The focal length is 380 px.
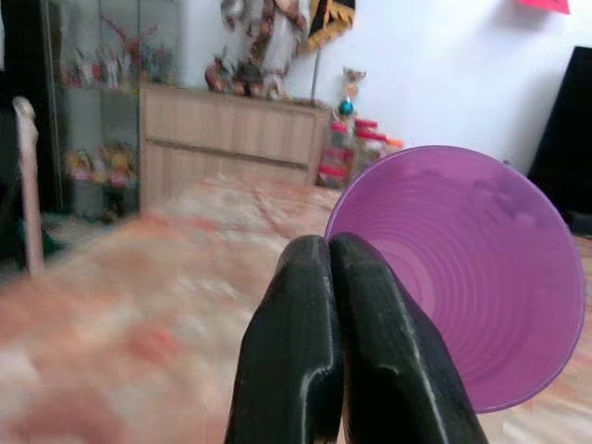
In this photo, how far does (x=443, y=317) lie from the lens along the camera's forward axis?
5.75 inches

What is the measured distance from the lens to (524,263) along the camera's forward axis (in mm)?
127

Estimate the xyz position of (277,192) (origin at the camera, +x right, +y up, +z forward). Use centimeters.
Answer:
(-4.3, 6.4, 81.8)

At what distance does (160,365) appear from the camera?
0.927ft

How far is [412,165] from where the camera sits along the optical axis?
128 mm

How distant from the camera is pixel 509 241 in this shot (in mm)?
132

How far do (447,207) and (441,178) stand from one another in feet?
0.04

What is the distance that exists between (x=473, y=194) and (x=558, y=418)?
0.28 m

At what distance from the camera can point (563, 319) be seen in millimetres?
109

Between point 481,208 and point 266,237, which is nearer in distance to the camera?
point 481,208

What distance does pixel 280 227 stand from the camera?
618 mm

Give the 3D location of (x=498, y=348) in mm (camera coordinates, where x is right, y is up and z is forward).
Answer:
(65, -41, 121)

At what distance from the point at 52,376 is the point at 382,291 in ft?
0.92

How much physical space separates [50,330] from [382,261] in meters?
0.32

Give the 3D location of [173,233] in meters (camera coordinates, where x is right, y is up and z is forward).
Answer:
(-0.173, -0.016, 0.523)

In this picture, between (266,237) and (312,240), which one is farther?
(266,237)

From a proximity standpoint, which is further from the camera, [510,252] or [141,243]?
[141,243]

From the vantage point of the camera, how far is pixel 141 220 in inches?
21.64

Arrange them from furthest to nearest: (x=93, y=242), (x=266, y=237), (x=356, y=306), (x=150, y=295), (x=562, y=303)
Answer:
1. (x=266, y=237)
2. (x=93, y=242)
3. (x=150, y=295)
4. (x=562, y=303)
5. (x=356, y=306)

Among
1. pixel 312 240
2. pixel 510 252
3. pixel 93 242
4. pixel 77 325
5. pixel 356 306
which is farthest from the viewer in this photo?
pixel 93 242

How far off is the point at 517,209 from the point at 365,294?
0.285 ft

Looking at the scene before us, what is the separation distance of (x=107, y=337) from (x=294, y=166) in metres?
0.93

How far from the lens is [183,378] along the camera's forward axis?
27.4 centimetres
